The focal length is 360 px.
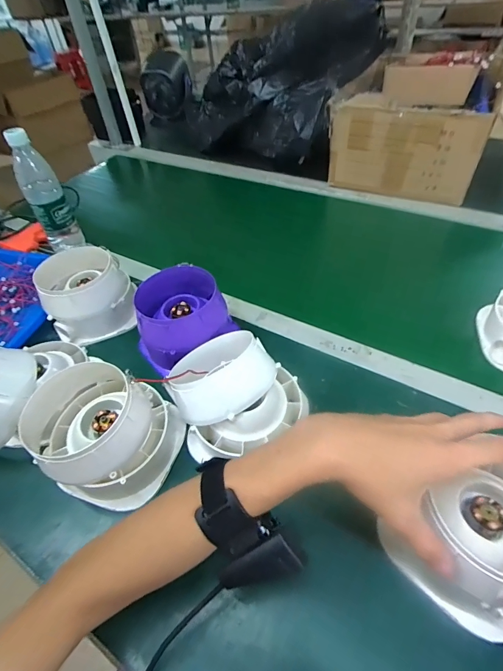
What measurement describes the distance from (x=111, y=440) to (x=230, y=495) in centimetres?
14.7

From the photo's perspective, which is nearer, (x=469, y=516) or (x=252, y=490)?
(x=252, y=490)

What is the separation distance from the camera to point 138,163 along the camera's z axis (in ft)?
4.048

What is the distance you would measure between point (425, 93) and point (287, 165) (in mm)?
320

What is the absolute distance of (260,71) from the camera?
31.91 inches

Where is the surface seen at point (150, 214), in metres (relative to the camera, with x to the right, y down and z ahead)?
(-0.377, -0.452, 1.342)

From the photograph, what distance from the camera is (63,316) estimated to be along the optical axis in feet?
1.779

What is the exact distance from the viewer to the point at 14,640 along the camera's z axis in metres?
0.242

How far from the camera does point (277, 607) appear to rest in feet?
1.070

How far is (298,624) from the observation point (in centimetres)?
32.1

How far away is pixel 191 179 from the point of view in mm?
1343

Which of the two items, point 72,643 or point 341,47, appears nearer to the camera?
point 72,643

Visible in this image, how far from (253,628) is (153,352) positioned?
0.328 meters

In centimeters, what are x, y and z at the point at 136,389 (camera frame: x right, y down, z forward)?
(-12.6, 5.9, 39.1)

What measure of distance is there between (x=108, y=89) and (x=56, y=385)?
3.214 ft

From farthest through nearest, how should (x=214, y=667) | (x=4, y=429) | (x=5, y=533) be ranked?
(x=5, y=533), (x=4, y=429), (x=214, y=667)

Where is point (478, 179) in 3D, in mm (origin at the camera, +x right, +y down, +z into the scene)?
(500, -344, 790)

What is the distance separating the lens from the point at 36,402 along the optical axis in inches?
15.36

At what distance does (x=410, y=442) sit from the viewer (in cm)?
26.2

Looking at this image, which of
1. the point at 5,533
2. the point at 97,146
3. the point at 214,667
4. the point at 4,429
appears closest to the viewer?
the point at 214,667

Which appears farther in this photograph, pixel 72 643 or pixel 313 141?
pixel 313 141

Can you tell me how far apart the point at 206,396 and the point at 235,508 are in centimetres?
13.8

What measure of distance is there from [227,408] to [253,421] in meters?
0.033
